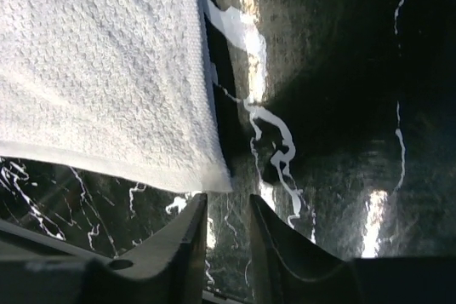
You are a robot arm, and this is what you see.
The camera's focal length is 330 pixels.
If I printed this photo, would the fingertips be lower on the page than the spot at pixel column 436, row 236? No.
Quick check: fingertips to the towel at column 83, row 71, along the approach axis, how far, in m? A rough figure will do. 0.04 m forward.
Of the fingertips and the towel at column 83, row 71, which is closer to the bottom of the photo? The fingertips are closer to the bottom edge than the towel at column 83, row 71.
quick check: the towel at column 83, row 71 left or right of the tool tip Easy: left.
